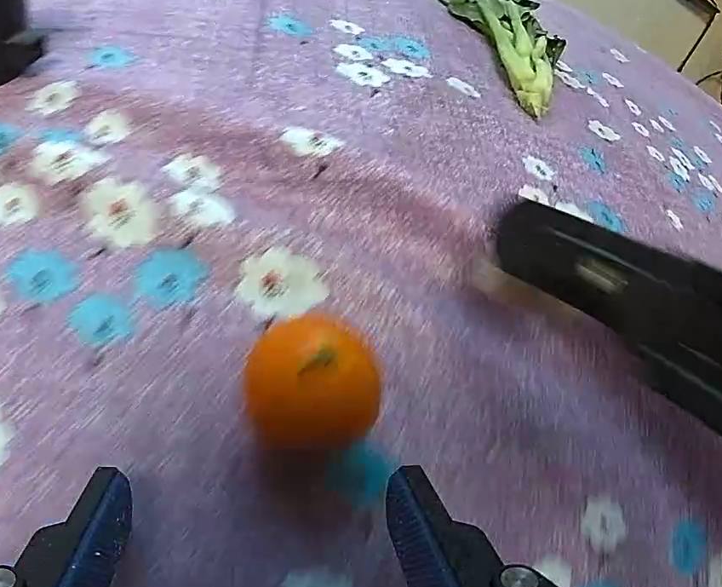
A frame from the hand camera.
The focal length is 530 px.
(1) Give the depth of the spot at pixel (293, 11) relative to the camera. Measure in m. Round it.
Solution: I'd say 0.29 m.
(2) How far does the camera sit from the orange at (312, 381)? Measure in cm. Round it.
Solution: Close to 12 cm.
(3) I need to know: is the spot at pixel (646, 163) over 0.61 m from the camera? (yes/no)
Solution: No
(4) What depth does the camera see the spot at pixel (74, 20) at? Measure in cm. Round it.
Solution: The camera is 23 cm from the spot at pixel (74, 20).
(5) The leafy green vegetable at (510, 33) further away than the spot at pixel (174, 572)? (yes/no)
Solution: Yes
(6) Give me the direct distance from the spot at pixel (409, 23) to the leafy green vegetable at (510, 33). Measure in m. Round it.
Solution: Approximately 0.07 m.
